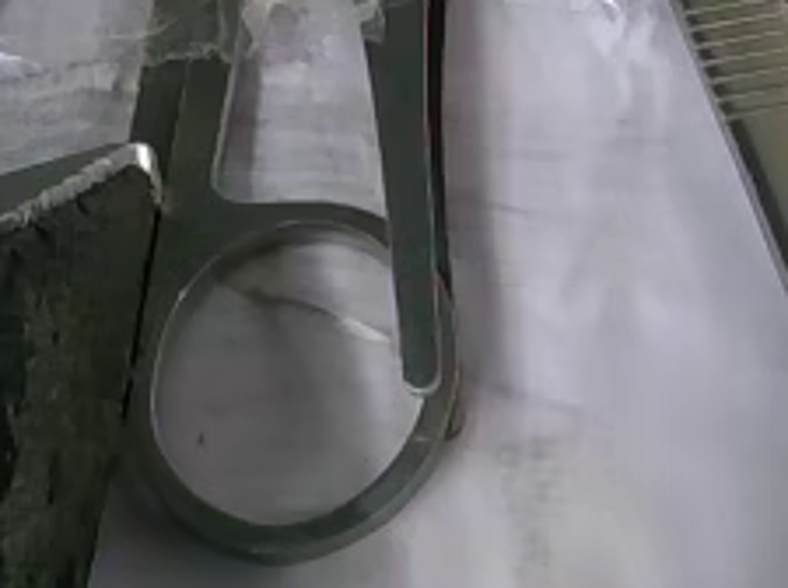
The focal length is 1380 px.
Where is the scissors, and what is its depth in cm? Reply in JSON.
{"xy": [208, 232], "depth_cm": 10.3}
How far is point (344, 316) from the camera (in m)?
0.10
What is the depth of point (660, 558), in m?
0.09
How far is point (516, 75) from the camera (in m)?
0.11
